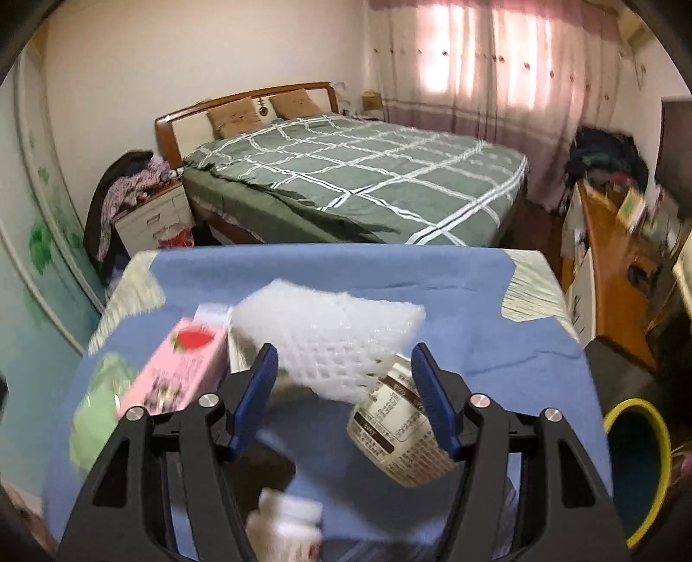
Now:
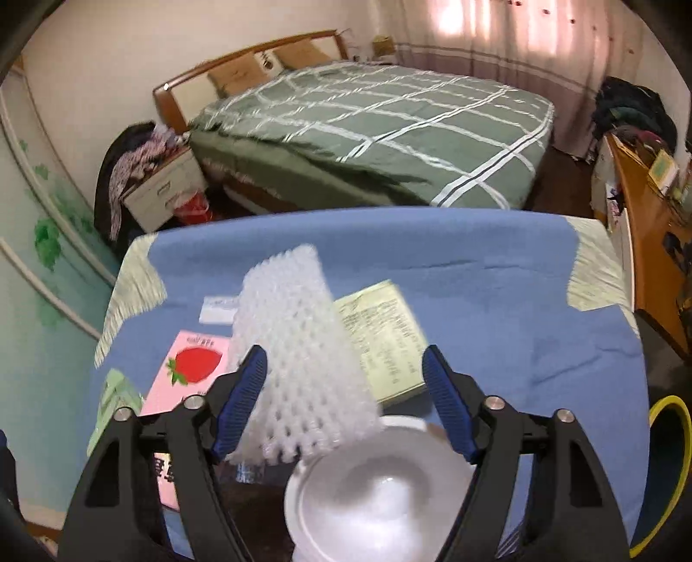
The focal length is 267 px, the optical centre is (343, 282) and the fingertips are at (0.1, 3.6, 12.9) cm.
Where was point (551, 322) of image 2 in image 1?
[486, 329]
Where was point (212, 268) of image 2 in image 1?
[209, 282]
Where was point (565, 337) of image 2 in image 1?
[500, 341]
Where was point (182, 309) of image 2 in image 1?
[178, 312]
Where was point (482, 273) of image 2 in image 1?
[425, 292]
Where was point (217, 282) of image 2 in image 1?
[212, 293]
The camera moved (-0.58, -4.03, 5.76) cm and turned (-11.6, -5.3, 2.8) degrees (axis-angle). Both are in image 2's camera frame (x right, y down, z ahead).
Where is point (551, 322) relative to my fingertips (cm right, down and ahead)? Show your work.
Match in image 1: (486, 329)
Lens distortion: too large to triangulate
Depth ≈ 16.5 cm
Right of the camera ≈ 16.9 cm
Down from the camera ≈ 3.2 cm
Offset = (right, down, depth) − fingertips = (16.9, 3.2, 16.5) − (0.1, 3.6, 12.9) = (16.8, -0.4, 3.6) cm
Between the fingers? no
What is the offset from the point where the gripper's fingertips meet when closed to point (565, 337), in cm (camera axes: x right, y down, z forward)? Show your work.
Match in image 1: (500, 341)
Lens distortion: too large to triangulate
Depth ≈ 15.5 cm
Right of the camera ≈ 18.0 cm
Down from the camera ≈ 4.5 cm
Offset = (right, down, depth) − fingertips = (18.0, 4.5, 15.5) − (0.1, 3.6, 12.9) = (17.9, 0.9, 2.6) cm
Between the fingers? no
